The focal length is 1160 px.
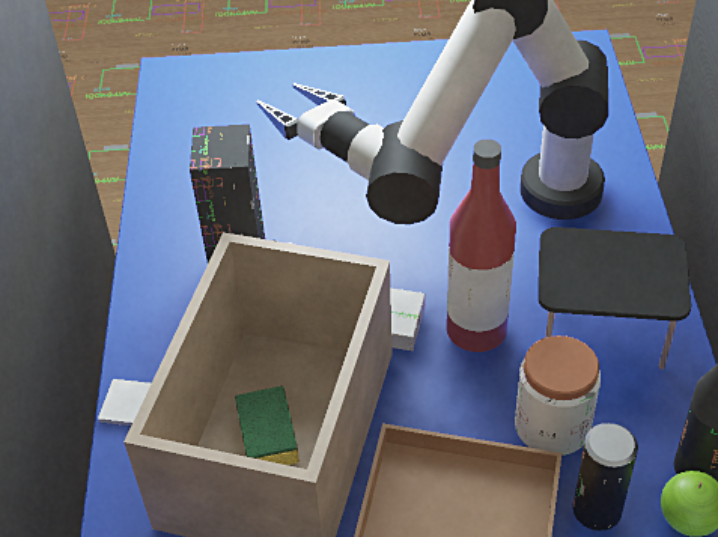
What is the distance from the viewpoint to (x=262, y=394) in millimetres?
1359

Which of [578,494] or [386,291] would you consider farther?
[386,291]

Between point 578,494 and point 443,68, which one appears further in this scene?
point 443,68

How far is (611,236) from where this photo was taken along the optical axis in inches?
55.57

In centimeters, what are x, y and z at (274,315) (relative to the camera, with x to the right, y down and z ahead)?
(-10.3, 5.7, 142.3)

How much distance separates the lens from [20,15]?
1.645 m

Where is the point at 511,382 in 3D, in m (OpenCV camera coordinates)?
(0.183, 0.138, 1.403)

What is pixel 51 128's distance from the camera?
1787 millimetres

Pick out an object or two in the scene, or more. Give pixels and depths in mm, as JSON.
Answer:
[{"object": "can", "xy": [604, 476], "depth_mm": 1182}, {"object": "box", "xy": [225, 184], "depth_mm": 1363}, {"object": "jar", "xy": [557, 394], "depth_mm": 1246}, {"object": "bottle", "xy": [480, 257], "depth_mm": 1312}]

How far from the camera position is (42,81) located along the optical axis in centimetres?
174.9

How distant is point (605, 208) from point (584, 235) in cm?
19.8

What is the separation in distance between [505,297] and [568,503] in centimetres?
25.0

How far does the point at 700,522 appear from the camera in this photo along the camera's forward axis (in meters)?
1.216

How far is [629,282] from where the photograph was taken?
4.467 feet

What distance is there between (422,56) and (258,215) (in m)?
0.530

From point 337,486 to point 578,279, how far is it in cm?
38.0

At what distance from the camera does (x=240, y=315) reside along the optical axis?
1.432 meters
